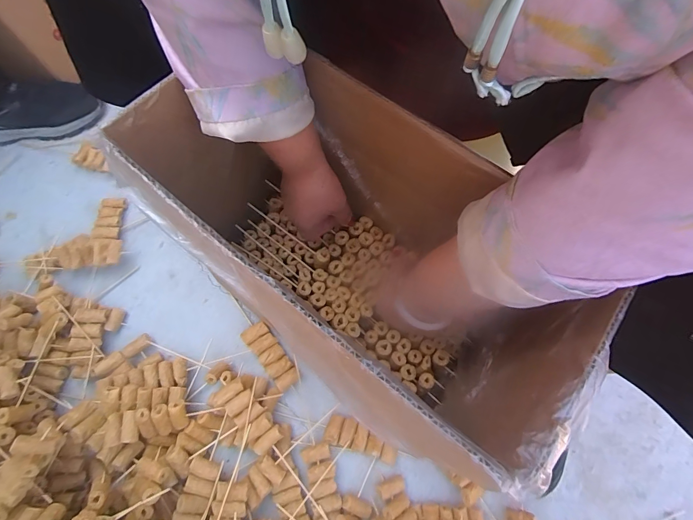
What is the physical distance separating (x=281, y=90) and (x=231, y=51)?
0.049 m

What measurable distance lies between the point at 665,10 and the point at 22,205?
2.804ft

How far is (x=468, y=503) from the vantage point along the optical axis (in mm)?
465

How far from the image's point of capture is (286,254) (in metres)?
0.516

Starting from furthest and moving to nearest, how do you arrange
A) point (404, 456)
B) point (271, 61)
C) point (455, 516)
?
point (404, 456)
point (455, 516)
point (271, 61)

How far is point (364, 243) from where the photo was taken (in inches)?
19.16

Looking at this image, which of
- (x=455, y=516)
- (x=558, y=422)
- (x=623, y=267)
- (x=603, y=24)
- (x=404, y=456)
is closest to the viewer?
(x=603, y=24)

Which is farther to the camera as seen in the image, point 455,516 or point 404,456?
point 404,456

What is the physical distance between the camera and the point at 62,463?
1.510 feet

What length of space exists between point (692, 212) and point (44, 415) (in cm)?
68.4

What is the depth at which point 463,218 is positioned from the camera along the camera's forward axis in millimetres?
277

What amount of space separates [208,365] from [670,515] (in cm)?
67.0

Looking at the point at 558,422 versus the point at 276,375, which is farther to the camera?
the point at 276,375

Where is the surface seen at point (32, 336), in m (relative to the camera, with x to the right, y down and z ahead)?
(-0.453, 0.110, 0.524)

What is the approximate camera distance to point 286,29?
0.184m

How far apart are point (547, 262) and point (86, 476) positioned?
60.0cm

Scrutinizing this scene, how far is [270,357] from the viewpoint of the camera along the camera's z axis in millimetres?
538

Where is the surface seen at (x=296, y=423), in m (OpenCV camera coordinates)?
(-0.073, 0.237, 0.526)

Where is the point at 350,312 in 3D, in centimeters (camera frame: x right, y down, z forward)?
(0.6, 6.8, 46.6)

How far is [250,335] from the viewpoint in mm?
551

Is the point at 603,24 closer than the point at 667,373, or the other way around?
the point at 603,24

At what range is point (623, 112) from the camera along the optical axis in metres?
0.161

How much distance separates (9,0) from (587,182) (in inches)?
33.65
